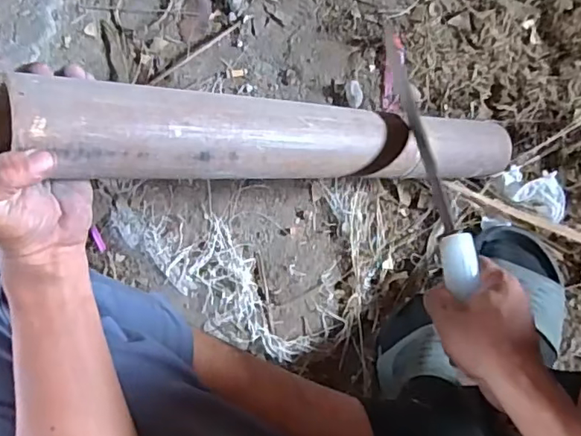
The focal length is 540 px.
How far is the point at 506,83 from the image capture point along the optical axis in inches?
30.67

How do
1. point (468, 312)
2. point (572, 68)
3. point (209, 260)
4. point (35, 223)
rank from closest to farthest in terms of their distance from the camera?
point (35, 223)
point (468, 312)
point (209, 260)
point (572, 68)

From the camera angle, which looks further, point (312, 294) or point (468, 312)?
point (312, 294)

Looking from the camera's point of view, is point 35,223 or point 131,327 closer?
point 35,223

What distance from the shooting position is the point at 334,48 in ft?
2.60

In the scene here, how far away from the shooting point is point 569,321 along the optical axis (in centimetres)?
69.3

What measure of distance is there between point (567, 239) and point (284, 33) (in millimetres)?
487

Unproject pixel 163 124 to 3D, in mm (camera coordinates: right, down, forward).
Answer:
(-97, -71, 401)

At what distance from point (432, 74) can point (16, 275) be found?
62.3 cm

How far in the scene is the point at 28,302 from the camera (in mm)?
381

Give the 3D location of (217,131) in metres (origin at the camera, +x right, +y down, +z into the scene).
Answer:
(-0.059, -0.070, 0.430)

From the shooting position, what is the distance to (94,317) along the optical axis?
0.41 meters

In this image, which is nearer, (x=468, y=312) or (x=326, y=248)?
(x=468, y=312)

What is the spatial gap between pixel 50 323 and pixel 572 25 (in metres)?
0.80

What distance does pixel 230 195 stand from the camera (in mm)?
714

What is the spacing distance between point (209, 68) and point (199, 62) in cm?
1.7

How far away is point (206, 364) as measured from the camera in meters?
0.48

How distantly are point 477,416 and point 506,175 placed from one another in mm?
322

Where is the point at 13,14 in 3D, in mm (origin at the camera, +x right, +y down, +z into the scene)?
(-386, -283, 722)

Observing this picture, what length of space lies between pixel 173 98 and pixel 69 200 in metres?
0.11

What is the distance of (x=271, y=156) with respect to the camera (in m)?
0.47

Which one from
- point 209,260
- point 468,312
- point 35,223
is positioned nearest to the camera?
point 35,223

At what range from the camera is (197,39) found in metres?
0.78
